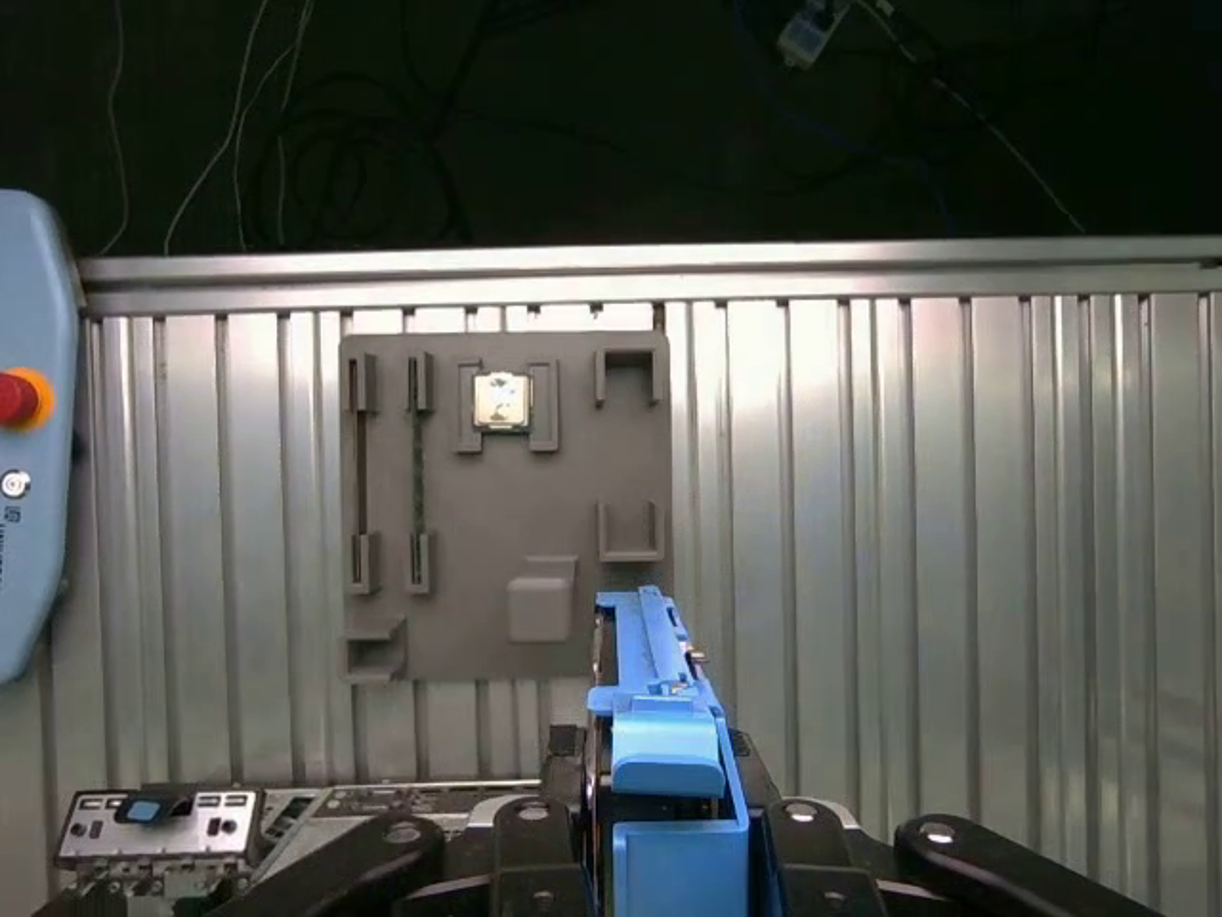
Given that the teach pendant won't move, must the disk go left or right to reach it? left
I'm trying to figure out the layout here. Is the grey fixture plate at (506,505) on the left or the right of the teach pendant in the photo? right
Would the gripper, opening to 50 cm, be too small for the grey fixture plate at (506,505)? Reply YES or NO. NO
